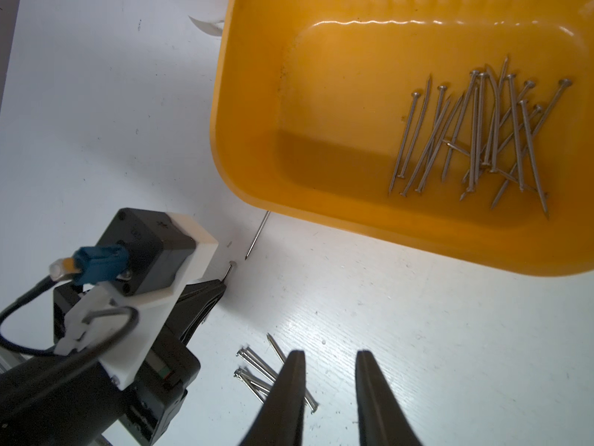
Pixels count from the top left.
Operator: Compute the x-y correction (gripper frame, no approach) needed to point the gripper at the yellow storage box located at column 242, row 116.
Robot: left 0.067 m; up 0.069 m
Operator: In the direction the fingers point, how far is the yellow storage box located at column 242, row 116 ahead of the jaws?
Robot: roughly 0.138 m
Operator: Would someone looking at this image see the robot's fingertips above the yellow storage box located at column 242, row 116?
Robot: no
